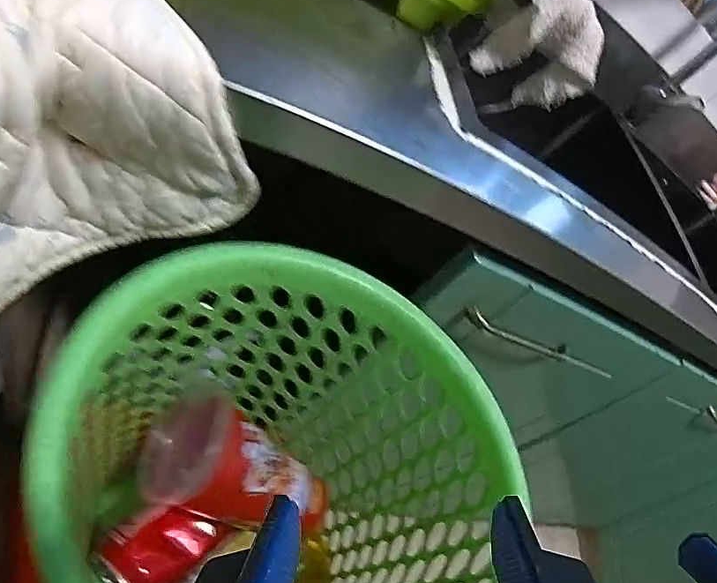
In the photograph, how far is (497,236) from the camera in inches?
14.67

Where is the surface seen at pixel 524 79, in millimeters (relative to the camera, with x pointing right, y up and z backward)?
(146, 197, -456)

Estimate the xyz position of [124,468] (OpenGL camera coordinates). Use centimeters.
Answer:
(-17.9, -12.7, -36.8)

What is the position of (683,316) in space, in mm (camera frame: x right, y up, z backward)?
(317, -15, -467)

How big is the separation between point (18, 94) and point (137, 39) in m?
0.066

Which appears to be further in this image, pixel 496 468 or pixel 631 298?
pixel 631 298

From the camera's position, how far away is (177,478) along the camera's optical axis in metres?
0.314

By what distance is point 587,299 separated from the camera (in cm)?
45.4

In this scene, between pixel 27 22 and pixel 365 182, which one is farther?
pixel 365 182

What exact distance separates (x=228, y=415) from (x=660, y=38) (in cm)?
88.8

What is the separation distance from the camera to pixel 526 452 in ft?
2.347

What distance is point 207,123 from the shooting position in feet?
0.907

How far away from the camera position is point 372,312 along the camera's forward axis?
33.3cm

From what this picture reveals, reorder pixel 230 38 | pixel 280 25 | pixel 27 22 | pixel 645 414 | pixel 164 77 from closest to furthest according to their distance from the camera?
pixel 27 22 → pixel 164 77 → pixel 230 38 → pixel 280 25 → pixel 645 414

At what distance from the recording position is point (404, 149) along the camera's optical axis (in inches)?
12.75

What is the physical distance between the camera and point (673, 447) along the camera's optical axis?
76.4 cm

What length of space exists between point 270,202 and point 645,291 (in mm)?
323

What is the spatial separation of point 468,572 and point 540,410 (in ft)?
1.160

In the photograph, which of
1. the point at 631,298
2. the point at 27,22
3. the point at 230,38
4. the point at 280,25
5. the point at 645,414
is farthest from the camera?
the point at 645,414

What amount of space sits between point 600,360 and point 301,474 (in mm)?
341

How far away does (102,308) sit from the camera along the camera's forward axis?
22.6 centimetres

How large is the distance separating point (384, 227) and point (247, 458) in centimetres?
18.3
